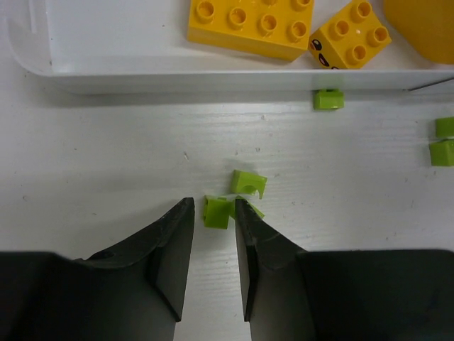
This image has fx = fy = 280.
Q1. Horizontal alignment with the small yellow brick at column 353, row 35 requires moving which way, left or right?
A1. Right, that's it.

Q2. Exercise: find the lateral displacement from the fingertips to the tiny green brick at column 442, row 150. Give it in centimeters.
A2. Close to 14.9 centimeters right.

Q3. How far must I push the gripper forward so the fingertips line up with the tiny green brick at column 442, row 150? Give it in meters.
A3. About 0.045 meters, forward only.

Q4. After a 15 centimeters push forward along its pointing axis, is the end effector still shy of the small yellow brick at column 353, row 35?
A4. No

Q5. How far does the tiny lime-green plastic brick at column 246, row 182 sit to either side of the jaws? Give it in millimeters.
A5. From here, 16 millimeters right.

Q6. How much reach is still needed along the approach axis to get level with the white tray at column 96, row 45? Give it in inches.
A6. Roughly 2.6 inches.

